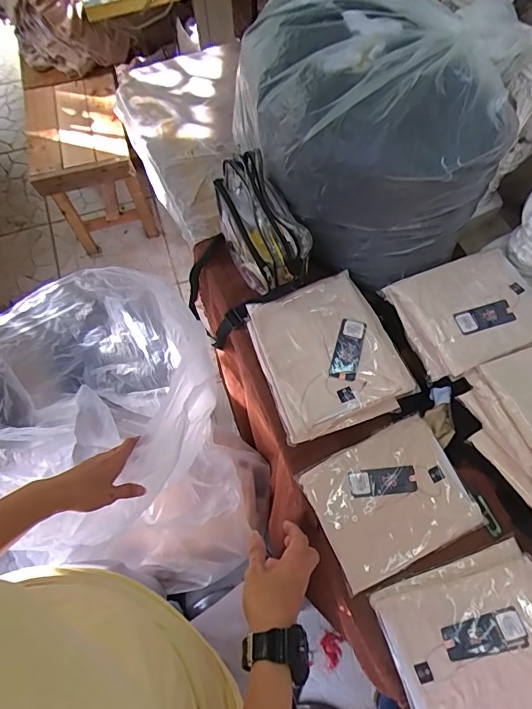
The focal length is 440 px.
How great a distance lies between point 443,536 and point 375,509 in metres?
0.126

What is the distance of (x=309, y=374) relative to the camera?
783 mm

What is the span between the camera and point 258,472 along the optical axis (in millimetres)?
1112

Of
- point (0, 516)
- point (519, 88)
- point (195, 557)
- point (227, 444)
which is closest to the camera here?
point (0, 516)

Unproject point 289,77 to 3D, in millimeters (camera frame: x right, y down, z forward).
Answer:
(40, -467, 740)

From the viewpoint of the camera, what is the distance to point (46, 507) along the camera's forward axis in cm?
52.9

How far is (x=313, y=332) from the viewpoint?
80.4 cm

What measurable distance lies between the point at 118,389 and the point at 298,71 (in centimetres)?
71.6

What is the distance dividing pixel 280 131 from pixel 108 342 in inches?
22.17

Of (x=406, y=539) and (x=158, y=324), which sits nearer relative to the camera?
(x=406, y=539)

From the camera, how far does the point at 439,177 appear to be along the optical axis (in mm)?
706

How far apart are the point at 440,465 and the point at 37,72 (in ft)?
5.444

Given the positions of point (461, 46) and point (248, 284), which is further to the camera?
point (248, 284)

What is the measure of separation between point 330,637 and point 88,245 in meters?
1.540

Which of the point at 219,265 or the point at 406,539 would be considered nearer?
the point at 406,539

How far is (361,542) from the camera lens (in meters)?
0.739

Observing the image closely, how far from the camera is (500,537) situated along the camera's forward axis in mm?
755

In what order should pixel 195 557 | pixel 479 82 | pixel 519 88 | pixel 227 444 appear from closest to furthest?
pixel 479 82
pixel 519 88
pixel 195 557
pixel 227 444

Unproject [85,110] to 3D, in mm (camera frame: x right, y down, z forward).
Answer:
(-567, -763, 1376)

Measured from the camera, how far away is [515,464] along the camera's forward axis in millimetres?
732

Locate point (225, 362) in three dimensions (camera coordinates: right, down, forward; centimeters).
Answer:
(-10.1, 2.0, 108.2)

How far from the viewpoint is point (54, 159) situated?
1.346m

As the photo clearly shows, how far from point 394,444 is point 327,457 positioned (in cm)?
12.5
